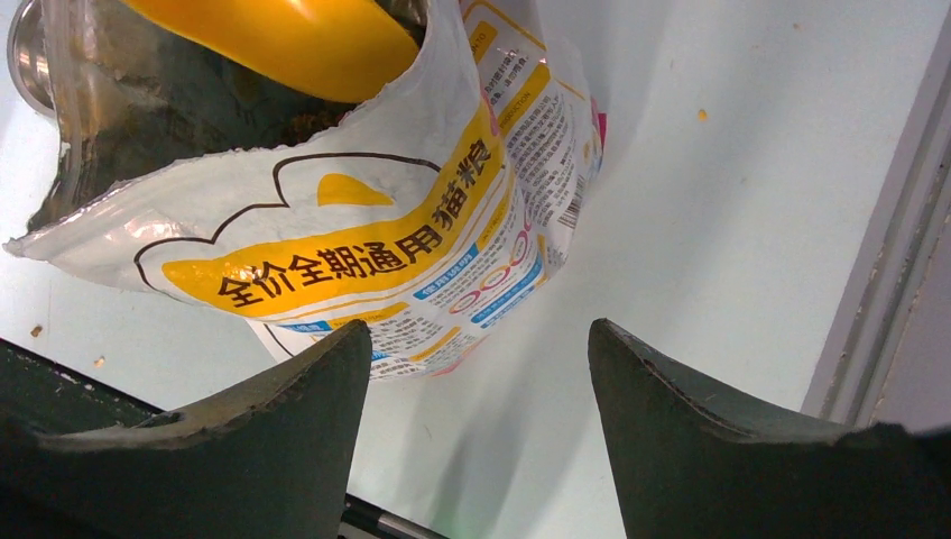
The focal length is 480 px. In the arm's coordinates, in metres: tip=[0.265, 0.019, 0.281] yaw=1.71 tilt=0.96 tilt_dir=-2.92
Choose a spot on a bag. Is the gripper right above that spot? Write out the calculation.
Bag: at (394, 221)
Going straight down, the gripper lands at: (505, 316)
Error right in the picture ≈ -0.028 m
Error up in the picture ≈ 0.034 m
Picture right, in the arm's axes = (cos(yaw), sin(yaw)) = (cos(1.71), sin(1.71)) = (-0.139, 0.990)
Picture up, in the arm's axes = (-sin(yaw), cos(yaw)) = (-0.990, -0.139)
Move = error right · picture right + error up · picture up = -0.028 · (-0.139, 0.990) + 0.034 · (-0.990, -0.139) = (-0.030, -0.032) m
New position = tip + move = (0.265, 0.019) + (-0.030, -0.032) = (0.235, -0.013) m
Distance to move = √((-0.030)² + (-0.032)²) = 0.044 m
Lined up (within 0.02 m)? 0.044 ≥ 0.02, so no
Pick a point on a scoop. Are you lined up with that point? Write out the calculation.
Scoop: at (331, 47)
Going straight down, the gripper lands at: (505, 316)
Error right in the picture ≈ -0.066 m
Error up in the picture ≈ 0.115 m
Picture right, in the arm's axes = (cos(yaw), sin(yaw)) = (cos(1.71), sin(1.71)) = (-0.139, 0.990)
Picture up, in the arm's axes = (-sin(yaw), cos(yaw)) = (-0.990, -0.139)
Move = error right · picture right + error up · picture up = -0.066 · (-0.139, 0.990) + 0.115 · (-0.990, -0.139) = (-0.105, -0.081) m
New position = tip + move = (0.265, 0.019) + (-0.105, -0.081) = (0.160, -0.062) m
Distance to move = √((-0.105)² + (-0.081)²) = 0.133 m
Lined up (within 0.02 m)? 0.133 ≥ 0.02, so no
